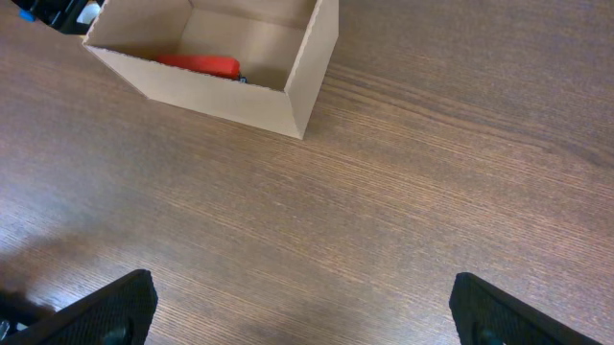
The up/down offset of the box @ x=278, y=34 from the tool axis, in the gripper's frame, is 6.7 cm up.
To be level with the box, the gripper must still advance 33.0 cm.
The lateral correction needed for the box is to the left.
